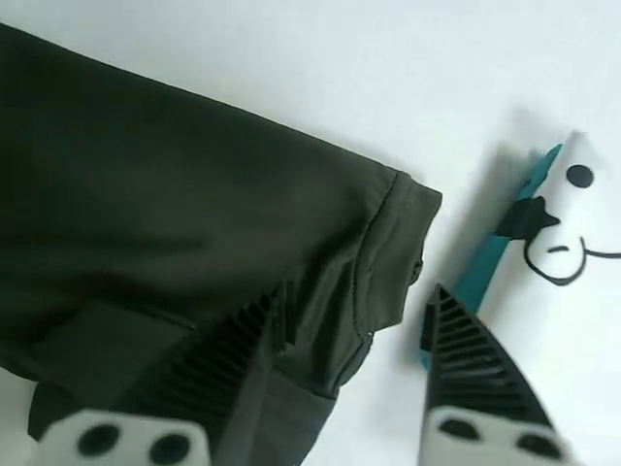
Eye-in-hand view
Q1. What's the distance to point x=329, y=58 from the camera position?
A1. 21.0 cm, roughly.

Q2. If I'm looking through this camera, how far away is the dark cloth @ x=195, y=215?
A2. Looks like 20.0 cm.

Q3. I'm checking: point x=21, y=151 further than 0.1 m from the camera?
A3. Yes

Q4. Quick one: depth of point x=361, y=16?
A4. The depth is 21.0 cm.

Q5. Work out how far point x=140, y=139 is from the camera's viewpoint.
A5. Looks like 19.7 cm.

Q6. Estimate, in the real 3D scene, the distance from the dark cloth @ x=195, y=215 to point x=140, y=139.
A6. ~4.1 cm

